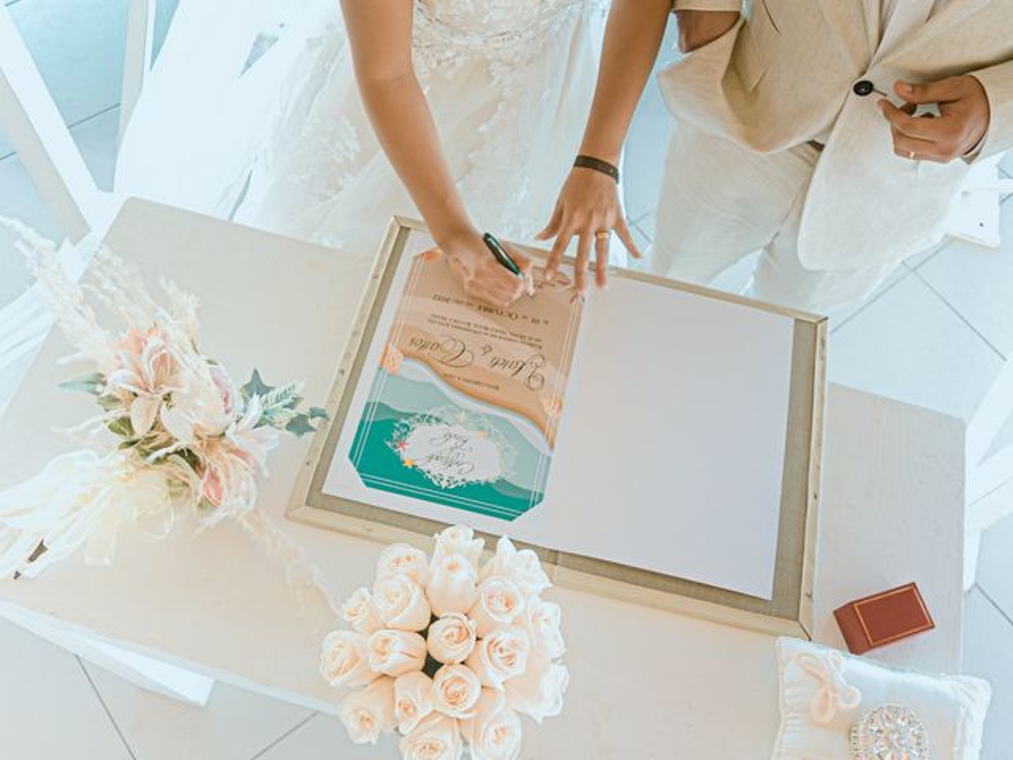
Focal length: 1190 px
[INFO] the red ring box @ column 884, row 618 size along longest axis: 8.1 centimeters
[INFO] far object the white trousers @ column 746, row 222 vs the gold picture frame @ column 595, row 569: The white trousers
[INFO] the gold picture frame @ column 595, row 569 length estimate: 46.6 centimeters
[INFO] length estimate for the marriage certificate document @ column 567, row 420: 43.3 centimeters
